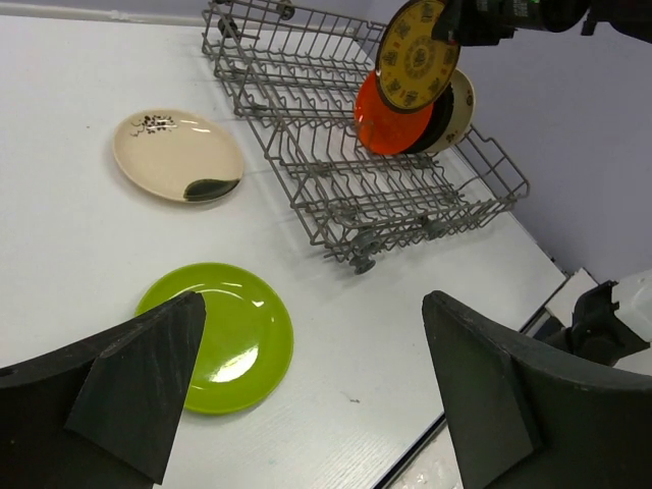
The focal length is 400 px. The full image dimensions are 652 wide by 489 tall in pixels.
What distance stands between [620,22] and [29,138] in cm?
55.5

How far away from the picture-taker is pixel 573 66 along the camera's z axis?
67.5 centimetres

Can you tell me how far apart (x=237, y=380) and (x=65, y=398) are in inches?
12.25

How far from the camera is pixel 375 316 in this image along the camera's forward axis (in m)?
0.486

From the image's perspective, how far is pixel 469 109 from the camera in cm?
66.4

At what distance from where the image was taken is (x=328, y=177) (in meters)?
0.589

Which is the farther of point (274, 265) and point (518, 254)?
point (518, 254)

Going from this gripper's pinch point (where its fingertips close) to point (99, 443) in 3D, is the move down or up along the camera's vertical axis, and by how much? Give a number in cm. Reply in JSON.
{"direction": "down", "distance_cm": 2.4}

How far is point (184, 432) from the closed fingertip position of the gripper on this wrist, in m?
0.252

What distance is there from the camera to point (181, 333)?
0.413ft

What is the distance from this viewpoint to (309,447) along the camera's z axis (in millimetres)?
367

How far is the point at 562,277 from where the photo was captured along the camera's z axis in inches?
28.63

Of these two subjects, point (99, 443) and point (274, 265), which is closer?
point (99, 443)

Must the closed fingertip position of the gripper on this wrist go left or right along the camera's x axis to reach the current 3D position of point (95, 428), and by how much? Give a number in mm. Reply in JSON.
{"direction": "left", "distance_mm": 42}

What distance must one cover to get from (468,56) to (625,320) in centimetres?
58.5

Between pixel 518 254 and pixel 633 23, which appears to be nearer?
pixel 633 23

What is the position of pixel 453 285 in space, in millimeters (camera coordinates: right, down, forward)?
(183, 52, 582)

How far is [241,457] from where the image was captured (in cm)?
33.8

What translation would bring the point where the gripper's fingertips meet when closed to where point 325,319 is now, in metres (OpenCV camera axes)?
(0.002, 0.062, 0.302)

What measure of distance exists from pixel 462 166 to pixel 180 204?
0.555 meters

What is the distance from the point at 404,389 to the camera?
1.470 ft

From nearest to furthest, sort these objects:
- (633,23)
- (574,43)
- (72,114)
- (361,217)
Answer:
(633,23), (72,114), (361,217), (574,43)

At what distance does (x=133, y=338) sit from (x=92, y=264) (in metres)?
0.325

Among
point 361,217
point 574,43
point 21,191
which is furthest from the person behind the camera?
point 574,43

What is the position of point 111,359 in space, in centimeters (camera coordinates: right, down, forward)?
(-4.7, 2.4, 8.6)

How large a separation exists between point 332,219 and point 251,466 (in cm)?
31.3

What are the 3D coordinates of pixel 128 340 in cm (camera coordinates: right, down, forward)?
(-4.8, 2.2, 9.4)
